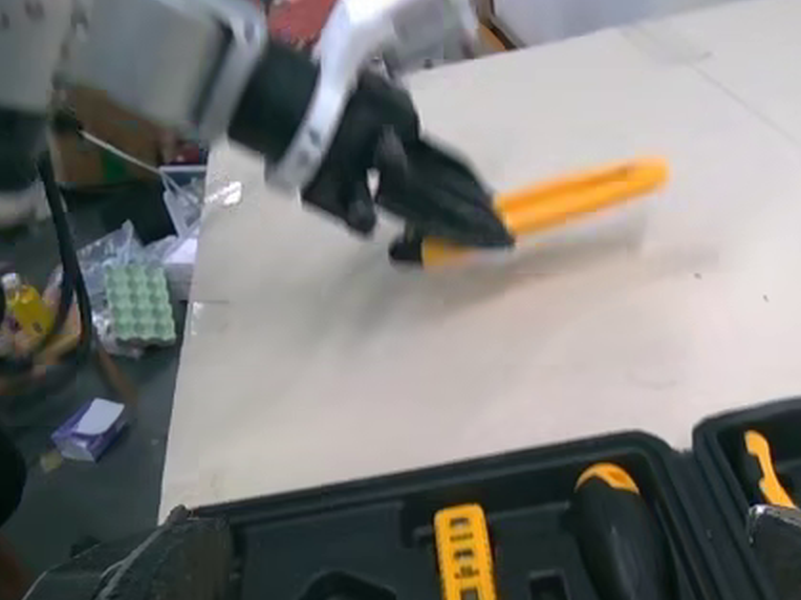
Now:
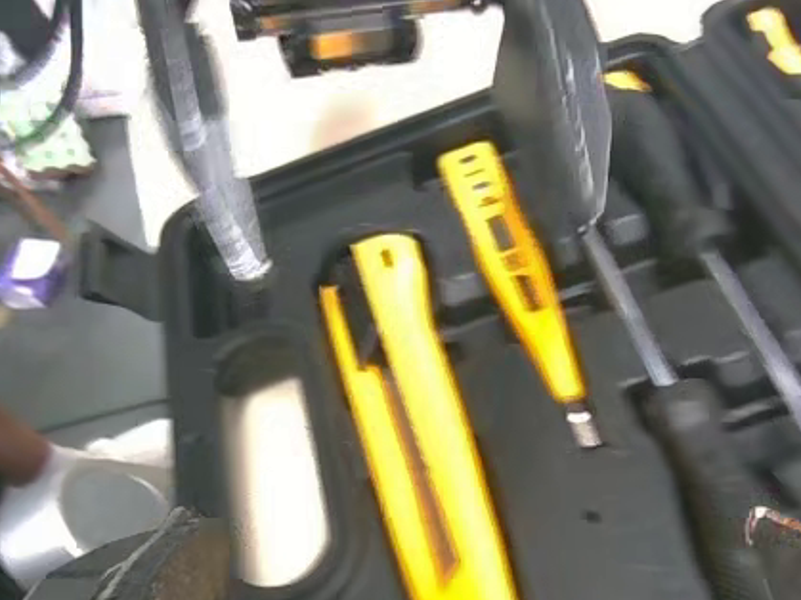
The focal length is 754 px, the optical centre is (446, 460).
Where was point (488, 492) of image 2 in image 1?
out of view
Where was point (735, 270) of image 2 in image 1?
out of view
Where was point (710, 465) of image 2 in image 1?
out of view
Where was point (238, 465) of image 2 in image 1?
out of view
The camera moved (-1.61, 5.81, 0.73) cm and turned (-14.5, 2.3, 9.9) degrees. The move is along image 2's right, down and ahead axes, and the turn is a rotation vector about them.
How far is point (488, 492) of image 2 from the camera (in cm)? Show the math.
Same point in image 1: out of view, so can't triangulate
Depth by eye ≈ 19.6 cm
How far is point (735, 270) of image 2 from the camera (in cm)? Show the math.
Same point in image 1: out of view, so can't triangulate
Depth by eye ≈ 21.3 cm
